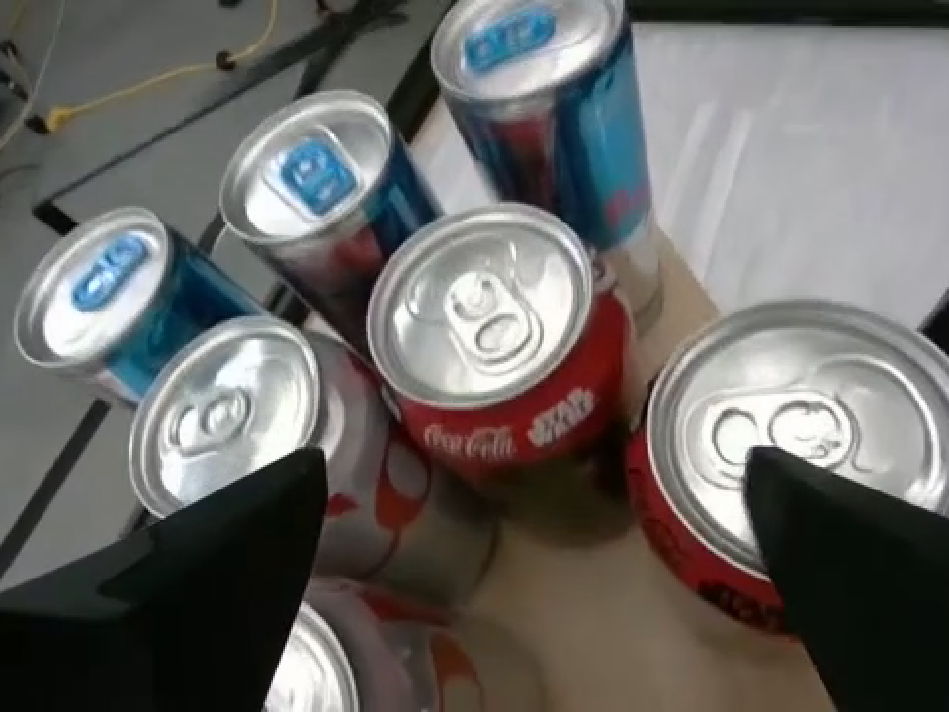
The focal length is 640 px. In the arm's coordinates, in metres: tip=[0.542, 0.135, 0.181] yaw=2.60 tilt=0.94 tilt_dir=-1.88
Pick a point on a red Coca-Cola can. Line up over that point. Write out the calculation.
Red Coca-Cola can: at (483, 325)
Spot straight below the gripper: (621, 611)
Error right in the image ≈ -0.011 m
Error up in the image ≈ 0.037 m
Image right, in the arm's axes = (cos(yaw), sin(yaw)) = (cos(2.60), sin(2.60)) = (-0.857, 0.516)
Image up, in the arm's axes = (-sin(yaw), cos(yaw)) = (-0.516, -0.857)
Move = error right · image right + error up · image up = -0.011 · (-0.857, 0.516) + 0.037 · (-0.516, -0.857) = (-0.010, -0.037) m
Goal = tip + move = (0.542, 0.135) + (-0.010, -0.037) = (0.532, 0.098) m
Length of the move = √((-0.010)² + (-0.037)²) = 0.038 m
Lined up already (within 0.02 m)? 0.038 ≥ 0.02, so no
